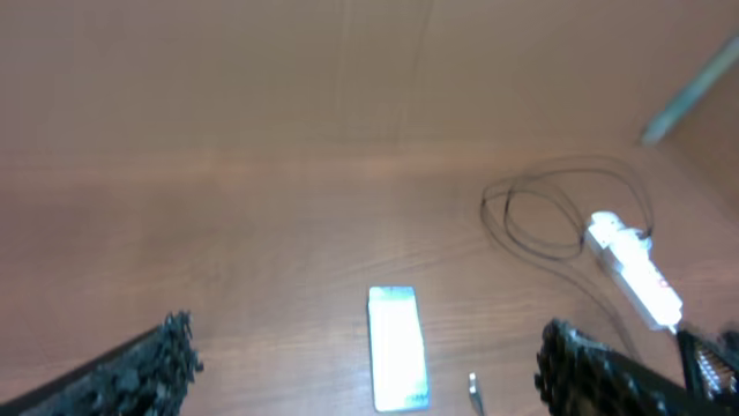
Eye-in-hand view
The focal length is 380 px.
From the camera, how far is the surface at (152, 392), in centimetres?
8.2 cm.
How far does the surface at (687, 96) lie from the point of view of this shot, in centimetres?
89.4 cm.
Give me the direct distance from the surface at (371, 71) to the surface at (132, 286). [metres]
0.508 m.
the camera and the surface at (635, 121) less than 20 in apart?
No.
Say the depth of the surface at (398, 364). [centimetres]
52.0 cm.
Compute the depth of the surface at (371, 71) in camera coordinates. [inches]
26.0 in.
